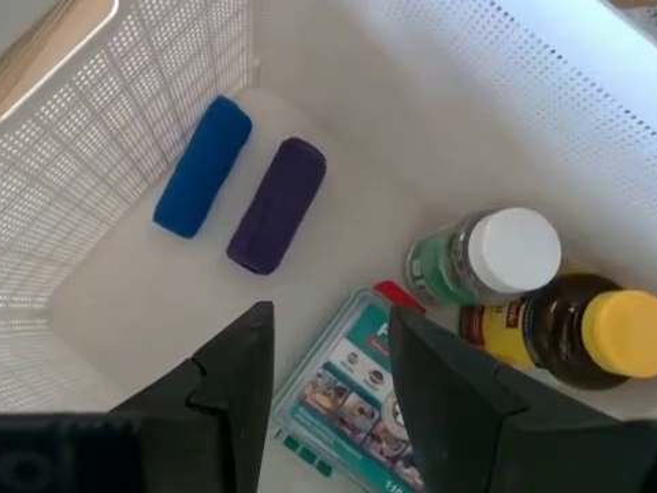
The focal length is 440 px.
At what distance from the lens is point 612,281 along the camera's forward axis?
0.28m

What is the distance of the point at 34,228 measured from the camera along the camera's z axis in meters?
0.25

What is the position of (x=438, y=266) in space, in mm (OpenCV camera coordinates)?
(73, 13, 302)

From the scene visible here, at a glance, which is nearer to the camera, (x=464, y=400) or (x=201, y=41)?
(x=464, y=400)

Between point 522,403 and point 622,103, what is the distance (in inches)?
7.05

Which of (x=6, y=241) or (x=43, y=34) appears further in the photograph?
(x=43, y=34)

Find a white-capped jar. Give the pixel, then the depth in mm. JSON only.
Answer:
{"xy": [486, 258], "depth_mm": 260}

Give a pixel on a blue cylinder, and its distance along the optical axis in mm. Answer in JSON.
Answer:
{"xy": [201, 165], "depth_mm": 328}

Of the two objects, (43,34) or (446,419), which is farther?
(43,34)

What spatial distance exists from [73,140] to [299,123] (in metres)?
0.18

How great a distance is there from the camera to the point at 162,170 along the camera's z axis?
345mm

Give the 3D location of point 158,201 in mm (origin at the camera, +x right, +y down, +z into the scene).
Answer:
(-135, -35, 343)

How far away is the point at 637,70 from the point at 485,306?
0.605 ft

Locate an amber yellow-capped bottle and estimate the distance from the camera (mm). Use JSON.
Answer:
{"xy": [582, 336], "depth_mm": 258}

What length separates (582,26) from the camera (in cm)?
17.8

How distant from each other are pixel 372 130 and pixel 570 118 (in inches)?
5.27

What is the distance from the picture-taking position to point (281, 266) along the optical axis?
35.4 centimetres

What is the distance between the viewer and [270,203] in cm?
33.1

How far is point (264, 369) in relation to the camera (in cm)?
8.5

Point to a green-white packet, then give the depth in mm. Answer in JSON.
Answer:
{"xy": [356, 390], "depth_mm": 301}

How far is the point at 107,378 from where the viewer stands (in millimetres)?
318

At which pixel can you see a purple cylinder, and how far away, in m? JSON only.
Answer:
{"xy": [277, 204], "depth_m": 0.333}
